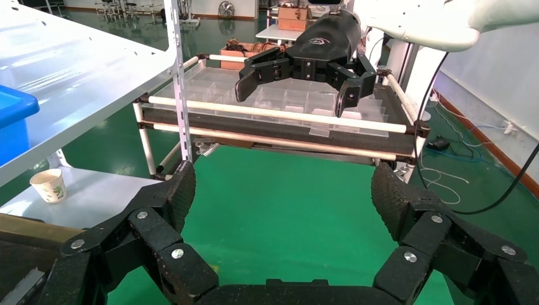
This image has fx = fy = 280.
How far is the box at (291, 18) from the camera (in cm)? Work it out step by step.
Actual size ≈ 44.8 cm
Edge pixels: (278, 18), (308, 19)
Size in pixels = √((308 − 278)² + (19 − 18)²) = 30 px
Depth = focal length × actual size / size in pixels = 280 × 44.8 / 30 = 418.1 cm
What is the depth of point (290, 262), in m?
0.552
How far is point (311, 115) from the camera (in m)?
1.041
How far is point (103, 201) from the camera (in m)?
0.863
